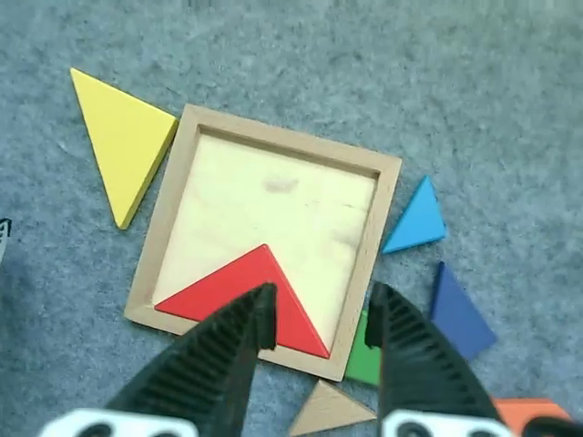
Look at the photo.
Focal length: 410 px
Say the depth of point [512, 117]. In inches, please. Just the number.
8.9
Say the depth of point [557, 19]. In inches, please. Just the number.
9.1
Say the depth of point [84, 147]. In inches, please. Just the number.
9.5
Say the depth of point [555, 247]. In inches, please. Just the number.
8.7
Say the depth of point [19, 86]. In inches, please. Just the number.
9.8
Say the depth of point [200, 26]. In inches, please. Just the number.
9.6
